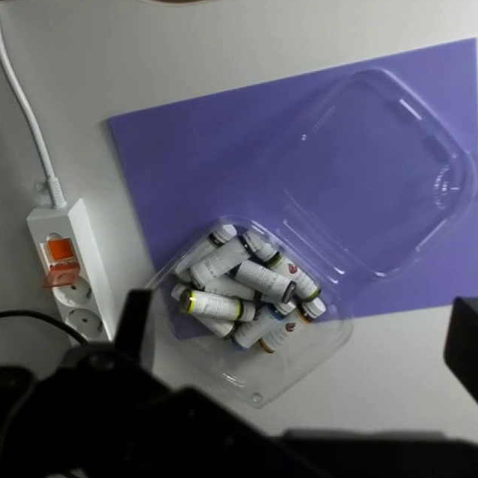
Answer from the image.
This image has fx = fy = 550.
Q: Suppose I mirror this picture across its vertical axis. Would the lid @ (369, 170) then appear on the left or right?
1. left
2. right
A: 1.
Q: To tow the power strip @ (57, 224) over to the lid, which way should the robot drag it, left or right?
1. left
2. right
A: 2.
